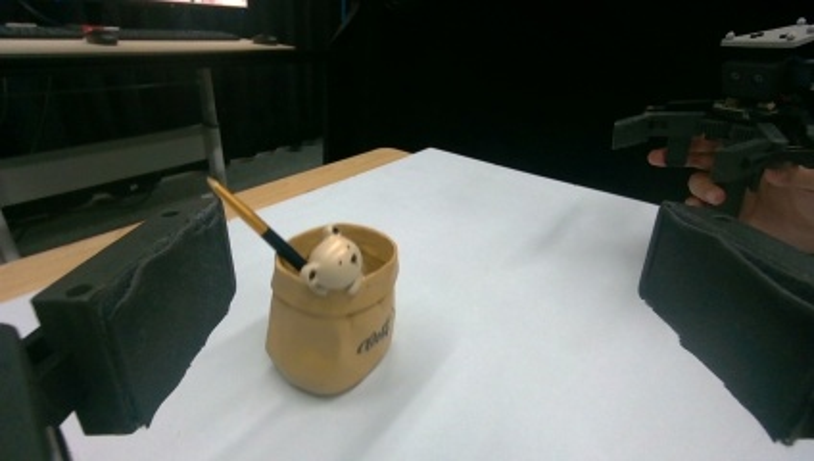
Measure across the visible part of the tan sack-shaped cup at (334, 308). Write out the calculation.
Actual size ≈ 7.3 cm
Edge pixels: (271, 304), (394, 313)
Size in the image = √((394 - 271)² + (313 - 304)²) = 123 px
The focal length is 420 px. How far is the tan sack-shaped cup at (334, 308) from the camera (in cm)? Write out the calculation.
Distance = focal length · actual size / size in the image = 420 · 7.3 / 123 = 24.9 cm
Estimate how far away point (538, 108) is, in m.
1.051
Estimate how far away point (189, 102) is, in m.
1.945
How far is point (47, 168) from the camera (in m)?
1.398
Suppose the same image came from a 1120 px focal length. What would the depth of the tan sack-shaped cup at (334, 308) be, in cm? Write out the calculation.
Distance = focal length · actual size / size in the image = 1120 · 7.3 / 123 = 66.5 cm
